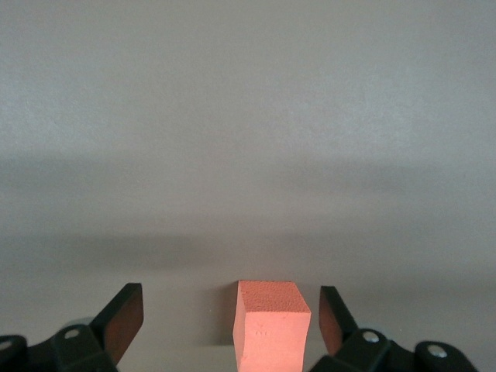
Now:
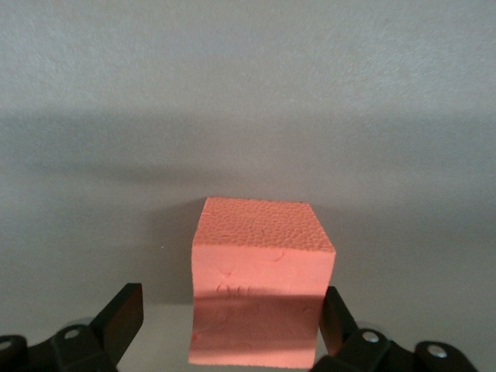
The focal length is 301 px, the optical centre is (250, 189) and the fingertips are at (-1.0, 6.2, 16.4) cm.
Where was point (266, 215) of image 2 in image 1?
[273, 291]
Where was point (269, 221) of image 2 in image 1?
[276, 295]
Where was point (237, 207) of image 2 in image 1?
[257, 287]
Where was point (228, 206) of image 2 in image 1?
[252, 287]
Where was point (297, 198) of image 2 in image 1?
[288, 278]
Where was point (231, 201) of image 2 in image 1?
[252, 283]
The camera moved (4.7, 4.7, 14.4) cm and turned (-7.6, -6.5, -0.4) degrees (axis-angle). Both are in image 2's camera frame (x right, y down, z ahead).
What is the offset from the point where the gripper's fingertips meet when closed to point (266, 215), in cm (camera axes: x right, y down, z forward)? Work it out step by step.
In image 1: (273, 291)
Lens distortion: small
Corrected for the turn = (273, 291) rotated by (7.6, 6.5, 0.4) degrees = (306, 250)
Shift in x = 306 - 266 = 40 px
Pixels from centre = 306 - 250 = 56 px
Depth = (focal length · move right - pixels from centre · move ahead) / shift = (301 · 4.7 - 56 · 14.4) / 40 = (1414.7 - 806.4) / 40 = 608.3 / 40 = 15.2 cm
Right of the camera = (x - centre x) · depth / focal length = (266 - 250) · 15.2 / 301 = 0.8 cm
Down from the camera = (y - centre y) · depth / focal length = (215 - 189) · 15.2 / 301 = 1.3 cm
From the fingertips = (right, down, depth) - fingertips = (0.8, 1.3, 15.2) - (-1.0, 6.2, 16.4) = (1.8, -4.9, -1.2) cm
If I closed now, would that point be between the fingertips? no
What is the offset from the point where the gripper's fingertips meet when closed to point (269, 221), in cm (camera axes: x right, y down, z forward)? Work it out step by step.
In image 1: (276, 295)
Lens distortion: small
Corrected for the turn = (276, 295) rotated by (7.6, 6.5, 0.4) degrees = (309, 253)
Shift in x = 309 - 269 = 40 px
Pixels from centre = 309 - 250 = 59 px
Depth = (focal length · move right - pixels from centre · move ahead) / shift = (301 · 4.7 - 59 · 14.4) / 40 = (1414.7 - 849.6) / 40 = 565.1 / 40 = 14.1 cm
Right of the camera = (x - centre x) · depth / focal length = (269 - 250) · 14.1 / 301 = 0.9 cm
Down from the camera = (y - centre y) · depth / focal length = (221 - 189) · 14.1 / 301 = 1.5 cm
From the fingertips = (right, down, depth) - fingertips = (0.9, 1.5, 14.1) - (-1.0, 6.2, 16.4) = (1.9, -4.7, -2.3) cm
If I closed now, would that point be between the fingertips? no
